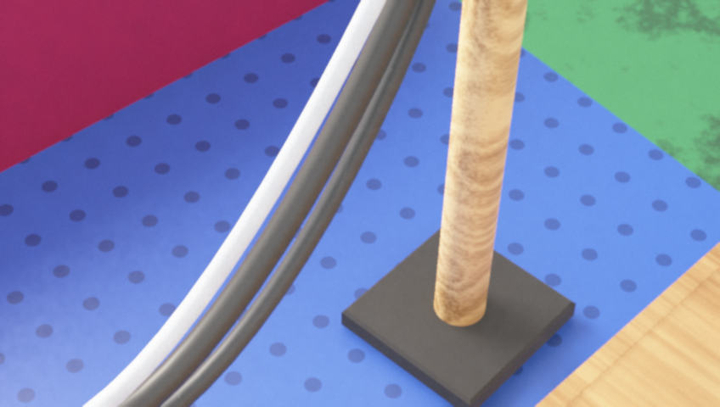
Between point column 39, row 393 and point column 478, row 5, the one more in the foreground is point column 478, row 5.
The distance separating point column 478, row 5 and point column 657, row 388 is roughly 198 mm.
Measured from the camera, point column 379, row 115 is 646 mm away.
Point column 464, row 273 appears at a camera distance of 805 mm.
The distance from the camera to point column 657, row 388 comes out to 574 mm.
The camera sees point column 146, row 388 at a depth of 622 mm.
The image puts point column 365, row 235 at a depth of 905 mm.
